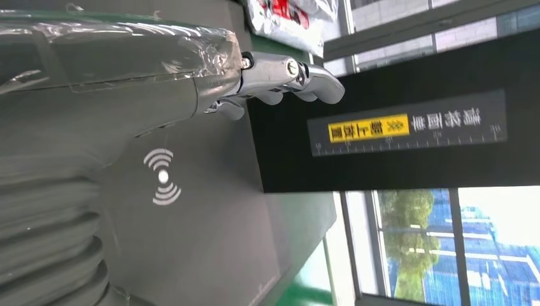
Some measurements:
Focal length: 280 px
Input: If you measured straight from the spot at (300, 136) to the spot at (476, 143) with a ruler, what would you get?
Output: About 20.2 cm.
Input: What's the camera depth reading for the spot at (283, 135)?
Output: About 40.1 cm.
Input: Quick sanity check: the spot at (300, 136) more than 20 cm out from the camera?
Output: Yes.
Input: Tell me how far it is between the spot at (374, 163) and the spot at (421, 163).
Output: About 5.2 cm.
Input: Could you work out the distance between the spot at (330, 136) and the spot at (283, 135)?
Output: About 7.2 cm.
Input: How far away does the spot at (476, 143) sit from the point where this was shot?
Output: About 28.3 cm.
Input: Tell me if the spot at (330, 136) is beyond 20 cm from the camera.
Output: Yes.
